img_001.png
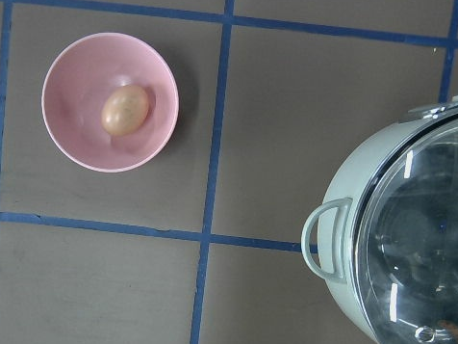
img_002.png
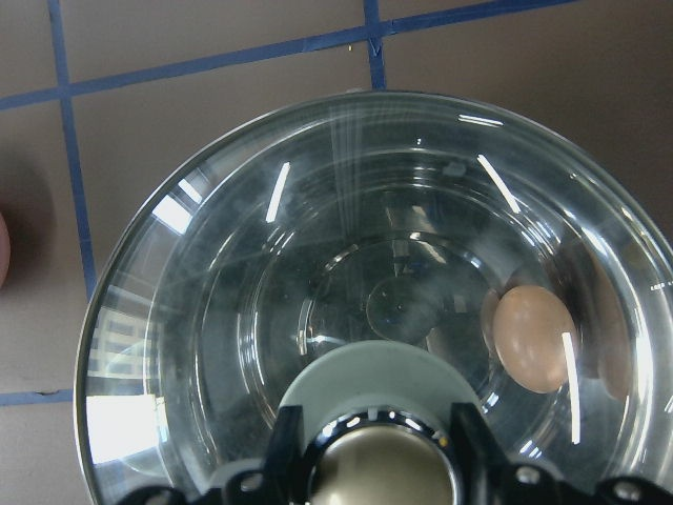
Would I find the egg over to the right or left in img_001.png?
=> left
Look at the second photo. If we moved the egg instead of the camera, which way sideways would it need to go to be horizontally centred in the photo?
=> left
